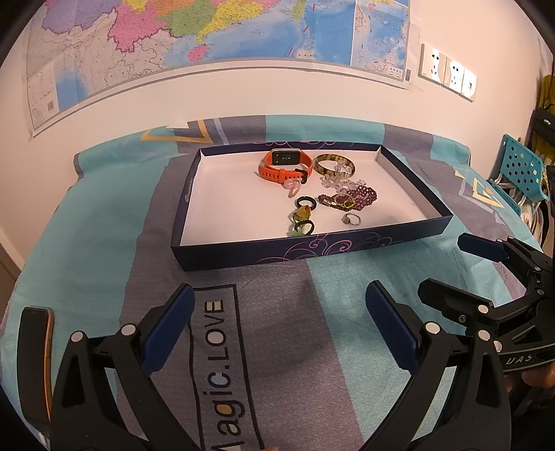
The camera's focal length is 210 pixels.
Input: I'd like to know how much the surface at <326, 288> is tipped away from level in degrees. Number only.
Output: 0
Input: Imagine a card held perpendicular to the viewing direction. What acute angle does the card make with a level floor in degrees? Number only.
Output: 45
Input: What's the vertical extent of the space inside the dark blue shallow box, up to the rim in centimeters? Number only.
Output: 3
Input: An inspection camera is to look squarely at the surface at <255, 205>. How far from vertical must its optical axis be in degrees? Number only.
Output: 0
